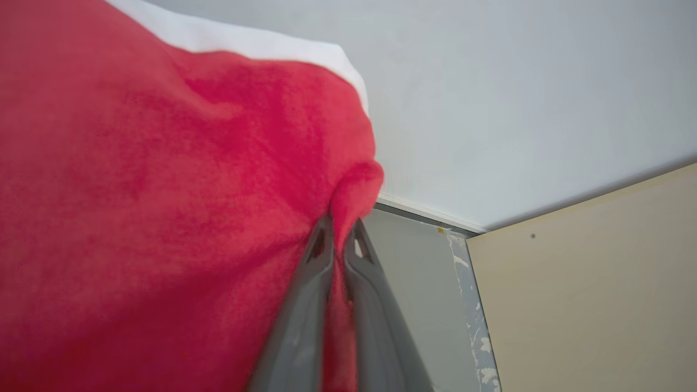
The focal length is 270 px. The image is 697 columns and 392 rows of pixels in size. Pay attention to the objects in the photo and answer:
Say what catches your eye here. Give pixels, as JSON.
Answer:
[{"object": "pale wall", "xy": [518, 109]}]

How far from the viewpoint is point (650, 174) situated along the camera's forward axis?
0.431 meters
